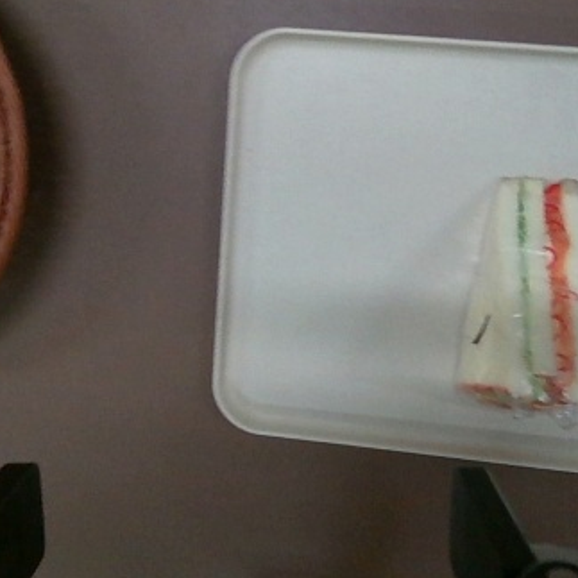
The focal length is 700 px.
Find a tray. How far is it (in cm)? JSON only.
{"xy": [373, 144], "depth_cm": 43.9}
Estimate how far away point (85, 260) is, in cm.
47.6
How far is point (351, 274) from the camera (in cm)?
45.5
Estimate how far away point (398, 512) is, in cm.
47.9
